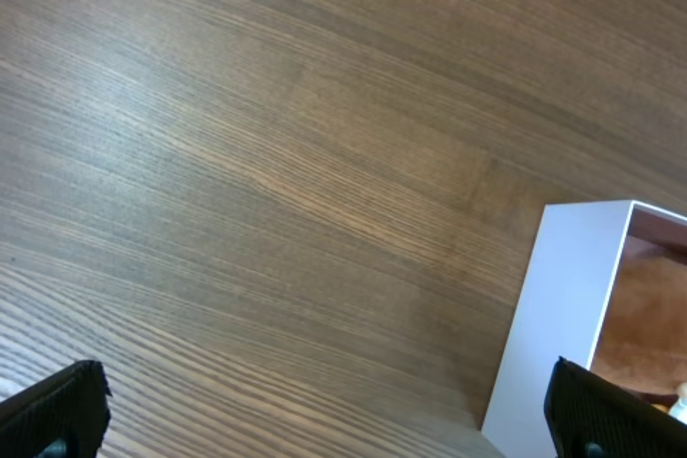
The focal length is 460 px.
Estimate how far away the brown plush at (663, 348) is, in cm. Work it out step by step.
Physical size: about 8.9 cm
Edge pixels: (652, 393), (685, 267)
Size in the image = sqrt((685 - 652)^2 + (393 - 267)^2) = 130 px
Depth = focal length * physical size / size in the image = 460 * 8.9 / 130 = 31.5 cm
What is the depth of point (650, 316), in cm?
30.1
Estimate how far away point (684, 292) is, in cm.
30.0
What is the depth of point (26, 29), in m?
0.322
